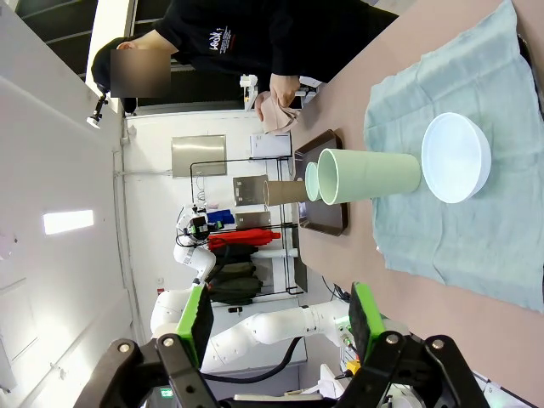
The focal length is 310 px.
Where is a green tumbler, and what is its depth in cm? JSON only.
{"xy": [350, 174], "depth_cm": 42.0}
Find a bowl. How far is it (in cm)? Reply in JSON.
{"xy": [456, 152], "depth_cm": 36.1}
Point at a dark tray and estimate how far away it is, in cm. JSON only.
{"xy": [320, 217], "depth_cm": 99.4}
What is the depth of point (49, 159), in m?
2.051
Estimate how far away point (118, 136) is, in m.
3.902
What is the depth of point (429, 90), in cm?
40.6
